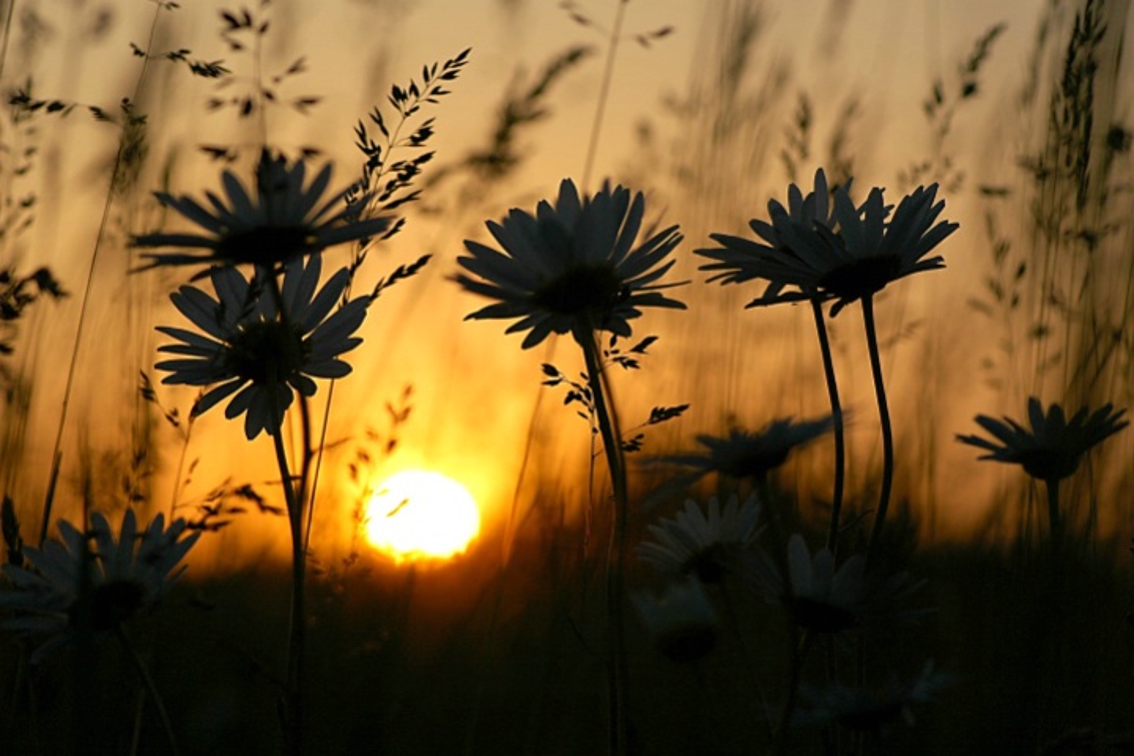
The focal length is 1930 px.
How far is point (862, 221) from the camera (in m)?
0.407
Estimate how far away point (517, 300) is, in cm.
39.6
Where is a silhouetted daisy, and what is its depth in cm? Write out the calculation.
Position in the image: (262, 219)
Edge pixels: (133, 241), (388, 219)
Size in pixels = √((388 − 133)² + (241 − 219)²) = 256 px
True size ≈ 4.7 cm
Depth = focal length × true size / size in pixels = 1930 × 4.7 / 256 = 35.4 cm
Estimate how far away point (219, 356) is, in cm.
40.4
